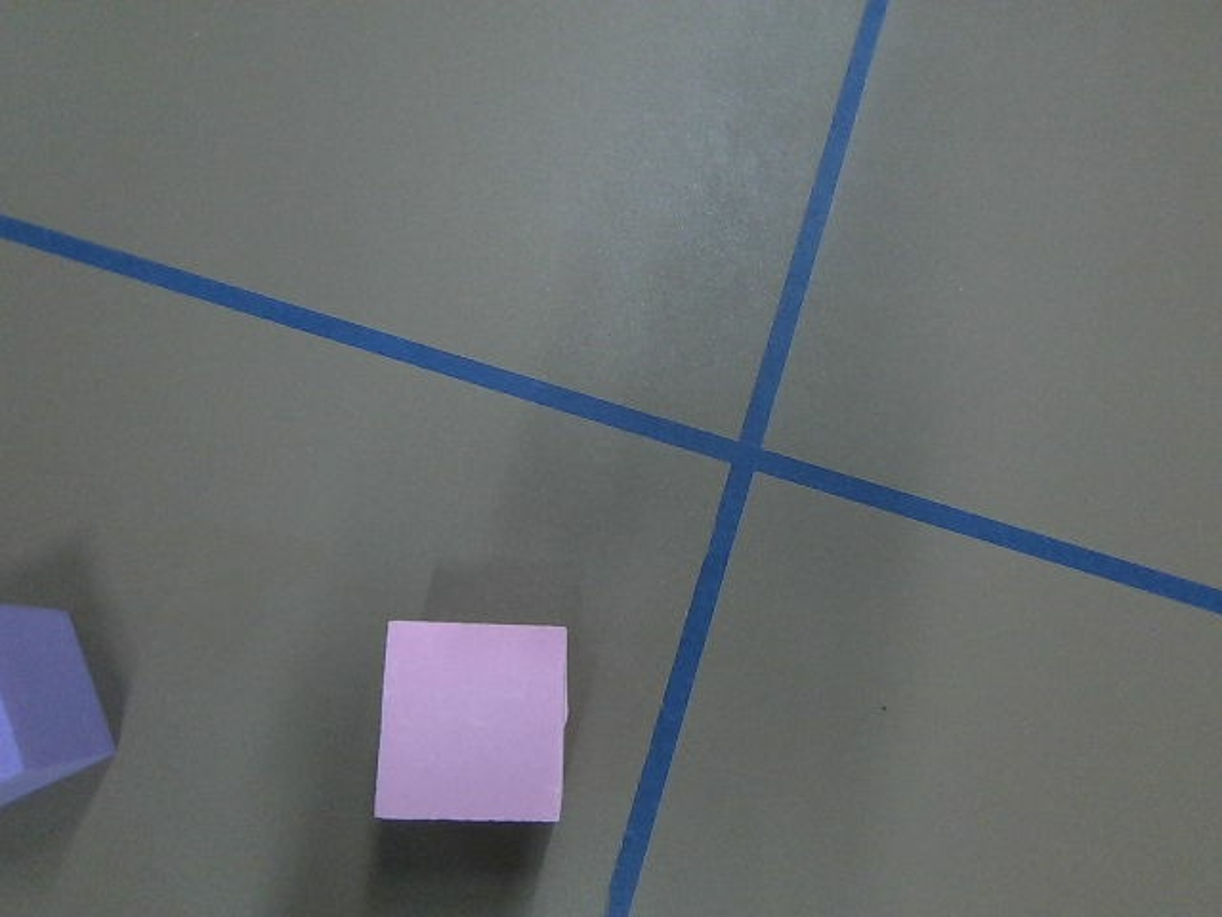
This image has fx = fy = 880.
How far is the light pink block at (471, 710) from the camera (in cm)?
28.0
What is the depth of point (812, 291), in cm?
39.6
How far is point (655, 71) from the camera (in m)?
0.417
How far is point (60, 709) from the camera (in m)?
0.319
